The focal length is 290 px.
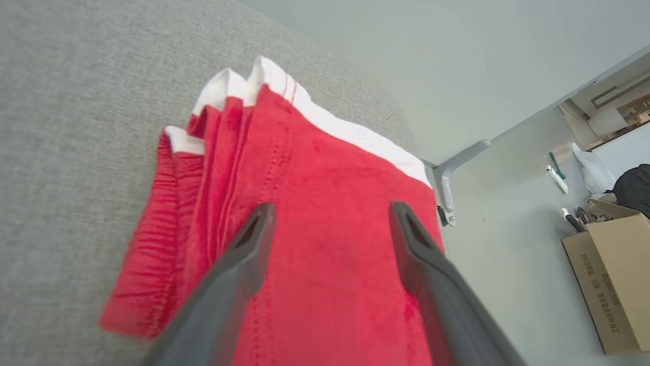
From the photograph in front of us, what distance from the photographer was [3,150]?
0.356 ft

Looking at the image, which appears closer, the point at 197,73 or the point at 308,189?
the point at 308,189

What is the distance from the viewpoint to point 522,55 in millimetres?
629

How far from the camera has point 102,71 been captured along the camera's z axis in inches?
5.91

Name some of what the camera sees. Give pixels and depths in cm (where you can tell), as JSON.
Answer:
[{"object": "cardboard box", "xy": [627, 281]}, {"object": "folded red garment", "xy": [326, 281], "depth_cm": 12.3}, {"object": "grey table", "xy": [36, 124], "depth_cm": 12.0}, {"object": "metal bracket", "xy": [446, 187]}]

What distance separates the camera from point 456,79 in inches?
26.68

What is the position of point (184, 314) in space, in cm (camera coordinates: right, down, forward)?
(-3.2, 3.0, 6.3)

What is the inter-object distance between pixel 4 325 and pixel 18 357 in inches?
0.48

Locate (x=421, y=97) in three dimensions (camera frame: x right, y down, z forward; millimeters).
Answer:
(239, -212, 717)

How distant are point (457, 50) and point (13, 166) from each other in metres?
0.71

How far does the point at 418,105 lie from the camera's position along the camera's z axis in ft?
2.42

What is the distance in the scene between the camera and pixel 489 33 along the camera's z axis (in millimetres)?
586

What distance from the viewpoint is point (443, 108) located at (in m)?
0.75

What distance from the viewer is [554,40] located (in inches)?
23.65

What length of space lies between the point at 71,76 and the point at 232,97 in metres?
0.09

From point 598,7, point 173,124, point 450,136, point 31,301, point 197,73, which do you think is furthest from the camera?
point 450,136

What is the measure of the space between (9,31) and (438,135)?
2.806 feet

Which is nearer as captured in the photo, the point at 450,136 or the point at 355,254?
the point at 355,254
